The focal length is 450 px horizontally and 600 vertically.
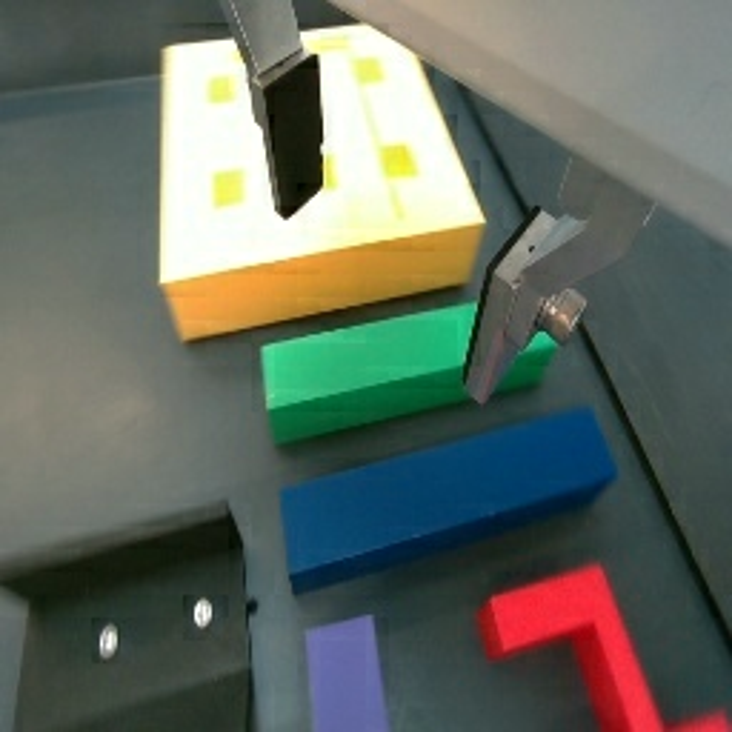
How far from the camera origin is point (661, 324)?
0.309m

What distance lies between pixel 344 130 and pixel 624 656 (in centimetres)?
33.3

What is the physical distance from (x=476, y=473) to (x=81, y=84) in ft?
1.663

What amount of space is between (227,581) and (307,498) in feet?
0.203

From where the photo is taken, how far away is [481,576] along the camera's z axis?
0.272 metres

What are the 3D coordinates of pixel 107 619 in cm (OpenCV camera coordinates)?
(-14.1, 10.7, 24.8)

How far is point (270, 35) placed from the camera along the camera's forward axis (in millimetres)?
134

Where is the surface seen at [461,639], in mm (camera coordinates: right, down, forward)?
(60, 119, 257)

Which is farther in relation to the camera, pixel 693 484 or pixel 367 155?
pixel 367 155

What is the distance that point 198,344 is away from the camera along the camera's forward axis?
337mm

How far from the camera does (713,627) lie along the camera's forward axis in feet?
0.869

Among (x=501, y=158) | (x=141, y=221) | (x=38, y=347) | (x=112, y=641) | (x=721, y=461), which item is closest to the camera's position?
(x=112, y=641)

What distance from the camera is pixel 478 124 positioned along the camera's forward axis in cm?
47.3

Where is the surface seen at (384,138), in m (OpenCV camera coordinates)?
(0.022, -0.141, 0.369)

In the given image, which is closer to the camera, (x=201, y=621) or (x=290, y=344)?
(x=201, y=621)

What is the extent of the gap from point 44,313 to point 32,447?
91 mm

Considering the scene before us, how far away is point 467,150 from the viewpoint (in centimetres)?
45.2

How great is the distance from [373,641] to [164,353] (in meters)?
0.228

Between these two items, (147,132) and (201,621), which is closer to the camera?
(201,621)

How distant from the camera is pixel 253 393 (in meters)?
0.321

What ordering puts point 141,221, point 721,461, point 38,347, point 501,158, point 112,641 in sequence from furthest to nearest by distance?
point 501,158 > point 141,221 > point 38,347 > point 721,461 > point 112,641

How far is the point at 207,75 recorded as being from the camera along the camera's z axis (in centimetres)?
40.0

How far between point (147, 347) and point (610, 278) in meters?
0.355
